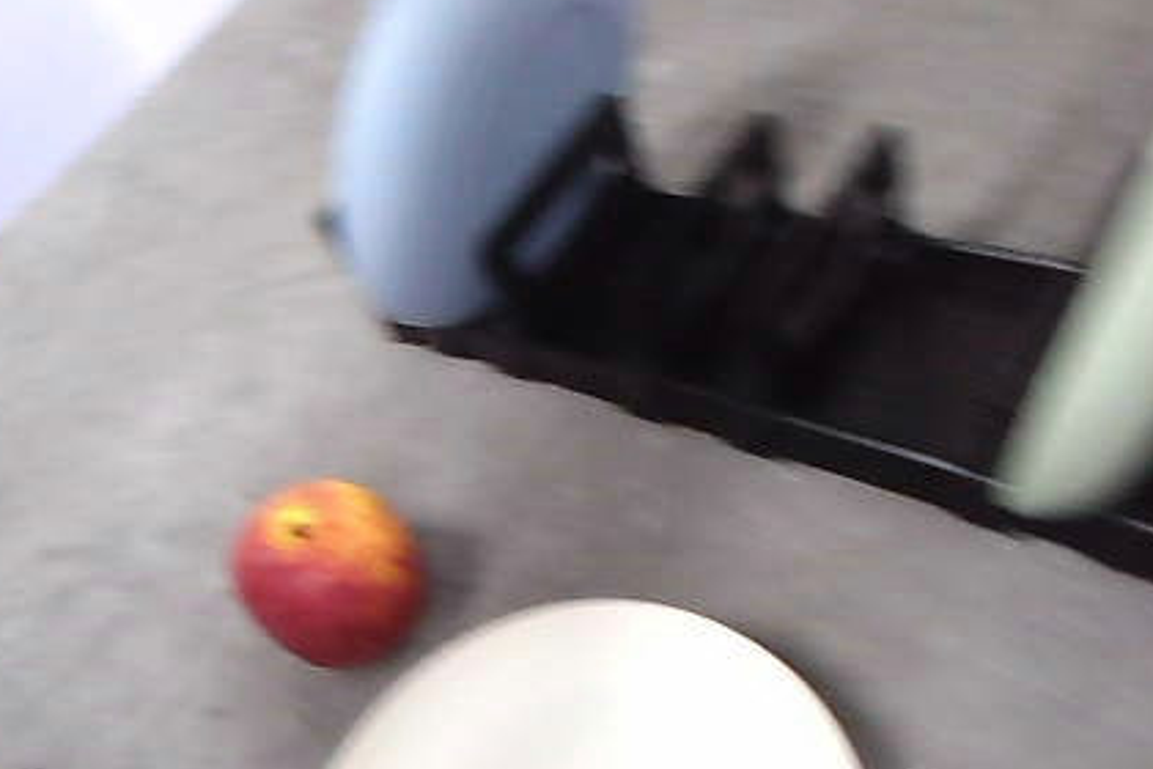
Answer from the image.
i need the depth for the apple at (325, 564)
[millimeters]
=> 476 mm.
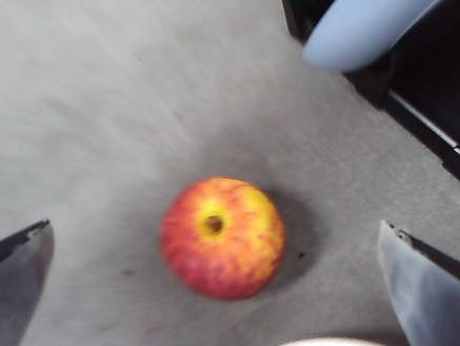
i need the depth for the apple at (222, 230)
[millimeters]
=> 263 mm.
